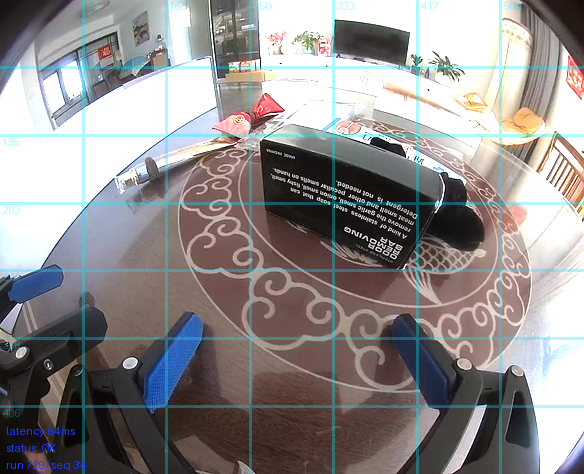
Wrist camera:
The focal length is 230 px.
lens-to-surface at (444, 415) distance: 40 millimeters
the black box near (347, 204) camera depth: 120 millimeters
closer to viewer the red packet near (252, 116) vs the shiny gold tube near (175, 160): the shiny gold tube
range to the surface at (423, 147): 243 millimeters
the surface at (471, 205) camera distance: 177 millimeters
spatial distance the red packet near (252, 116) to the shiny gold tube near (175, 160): 112 millimeters
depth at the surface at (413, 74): 1666 millimeters
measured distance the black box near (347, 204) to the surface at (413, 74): 2799 millimeters
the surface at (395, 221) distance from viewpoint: 110 millimeters
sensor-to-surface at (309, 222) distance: 147 millimeters
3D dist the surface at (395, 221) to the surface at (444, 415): 94 millimeters
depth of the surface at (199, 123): 284 millimeters
